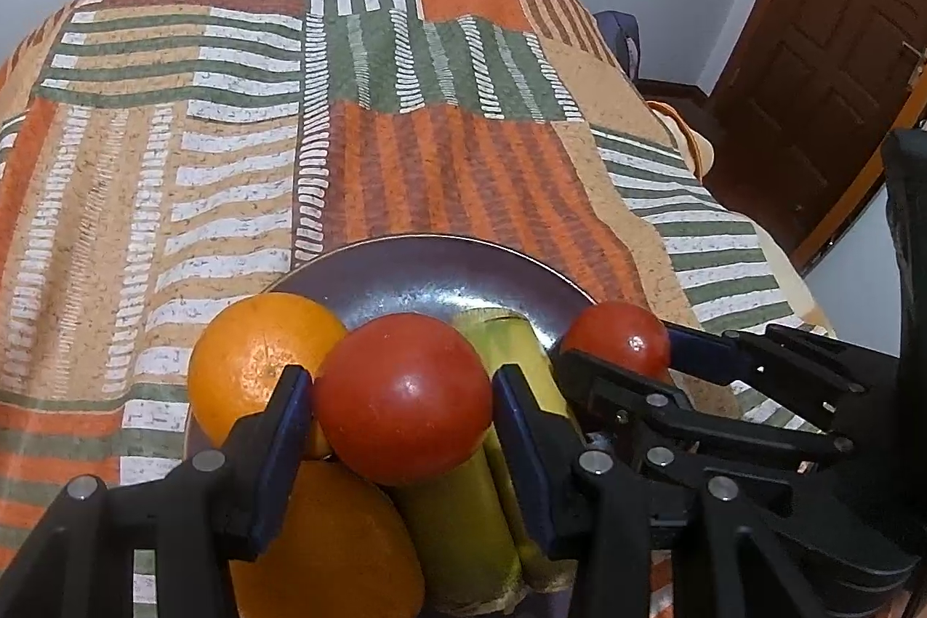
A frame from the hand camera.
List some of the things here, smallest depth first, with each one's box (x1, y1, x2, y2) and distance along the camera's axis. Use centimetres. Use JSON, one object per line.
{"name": "orange fruit", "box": [188, 292, 347, 458], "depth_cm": 13.2}
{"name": "green banana", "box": [453, 308, 576, 593], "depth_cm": 16.5}
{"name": "dark blue bag", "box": [594, 10, 640, 83], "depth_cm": 109.1}

